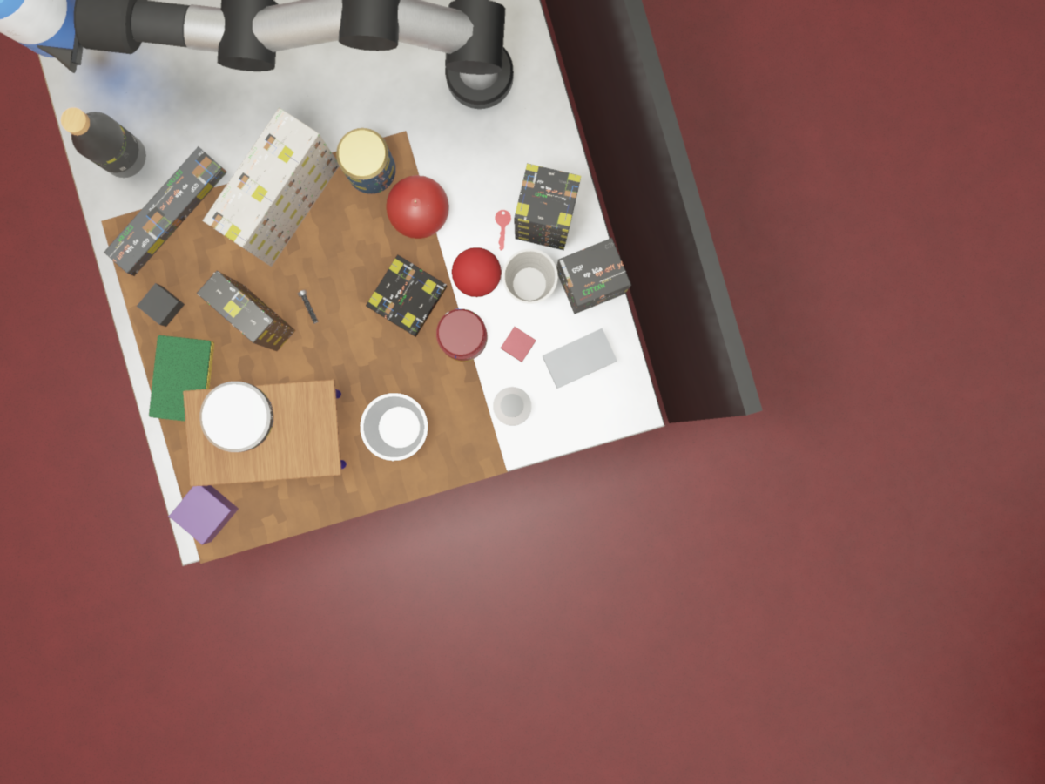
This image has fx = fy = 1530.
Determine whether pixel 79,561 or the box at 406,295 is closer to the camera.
box at 406,295
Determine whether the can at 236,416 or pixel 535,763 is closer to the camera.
can at 236,416
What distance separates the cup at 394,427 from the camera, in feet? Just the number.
6.7
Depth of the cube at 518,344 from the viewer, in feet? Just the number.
6.6
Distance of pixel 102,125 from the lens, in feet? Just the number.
6.2
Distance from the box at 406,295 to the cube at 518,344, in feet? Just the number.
0.5
